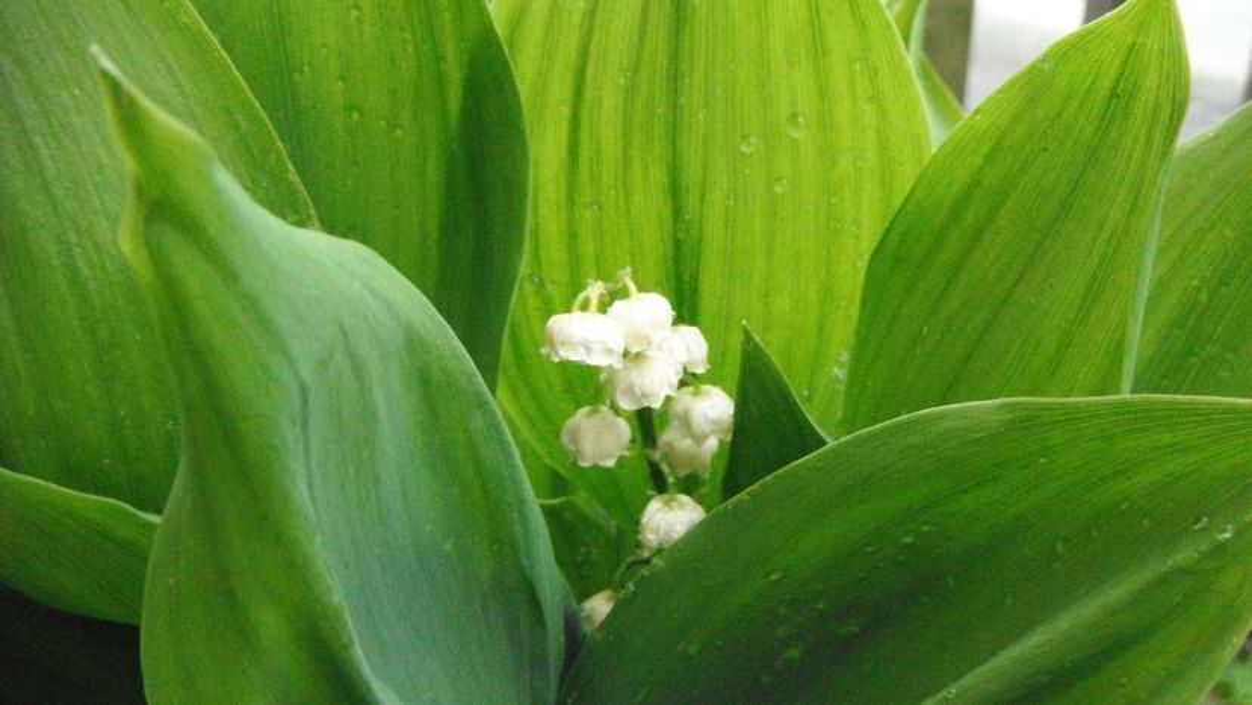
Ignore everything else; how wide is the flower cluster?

17 mm

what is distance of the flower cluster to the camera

189 mm

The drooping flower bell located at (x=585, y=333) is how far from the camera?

187 mm

